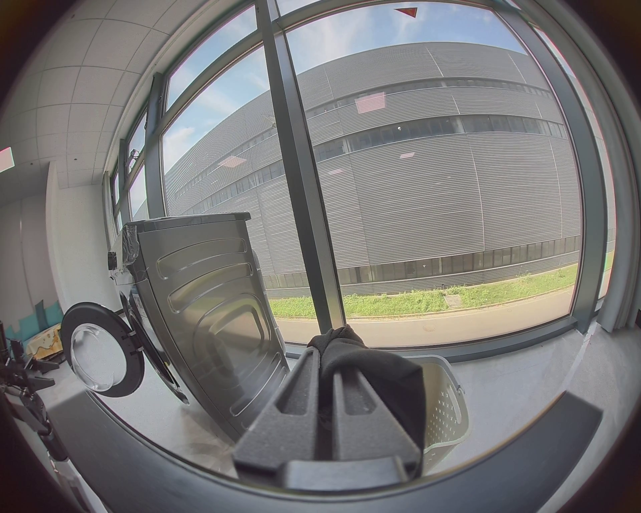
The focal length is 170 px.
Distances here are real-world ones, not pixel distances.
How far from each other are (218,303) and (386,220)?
2.176ft

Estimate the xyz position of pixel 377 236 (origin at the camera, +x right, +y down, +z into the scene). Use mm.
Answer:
(234, -82, 700)

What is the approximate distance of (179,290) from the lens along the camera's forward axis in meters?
0.332

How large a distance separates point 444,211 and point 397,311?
482mm

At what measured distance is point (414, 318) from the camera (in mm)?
719

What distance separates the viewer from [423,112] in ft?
1.662

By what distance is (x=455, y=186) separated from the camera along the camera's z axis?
539mm

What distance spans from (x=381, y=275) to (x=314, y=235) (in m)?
0.352

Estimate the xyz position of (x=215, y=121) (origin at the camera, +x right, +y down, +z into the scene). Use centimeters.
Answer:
(-71.3, -91.2, 87.1)

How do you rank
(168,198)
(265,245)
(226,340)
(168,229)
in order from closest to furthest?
(168,229)
(226,340)
(265,245)
(168,198)

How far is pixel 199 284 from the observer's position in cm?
38.7

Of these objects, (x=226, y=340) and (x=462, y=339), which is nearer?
(x=226, y=340)

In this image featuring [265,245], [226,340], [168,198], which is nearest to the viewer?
[226,340]

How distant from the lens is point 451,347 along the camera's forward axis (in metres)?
0.670

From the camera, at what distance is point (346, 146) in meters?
0.663

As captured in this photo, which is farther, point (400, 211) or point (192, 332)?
point (400, 211)

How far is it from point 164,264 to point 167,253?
25mm

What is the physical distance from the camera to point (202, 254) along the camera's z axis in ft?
1.337

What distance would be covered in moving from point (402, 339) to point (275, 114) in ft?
3.819

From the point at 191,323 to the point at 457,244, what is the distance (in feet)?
3.023

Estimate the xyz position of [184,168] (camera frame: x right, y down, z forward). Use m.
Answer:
(-1.088, -0.695, 1.062)

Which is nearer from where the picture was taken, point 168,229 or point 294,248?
point 168,229

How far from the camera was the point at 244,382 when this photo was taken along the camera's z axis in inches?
17.56
